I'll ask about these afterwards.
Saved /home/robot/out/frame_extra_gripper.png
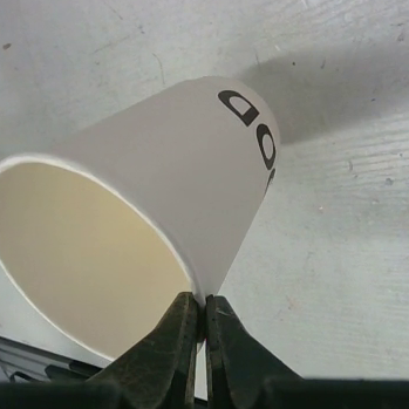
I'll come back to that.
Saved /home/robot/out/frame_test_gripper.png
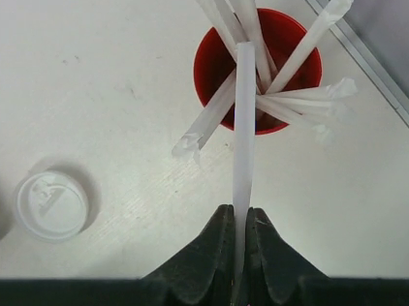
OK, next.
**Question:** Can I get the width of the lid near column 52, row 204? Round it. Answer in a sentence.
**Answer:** The real width of the lid near column 52, row 204 is roughly 9 centimeters.

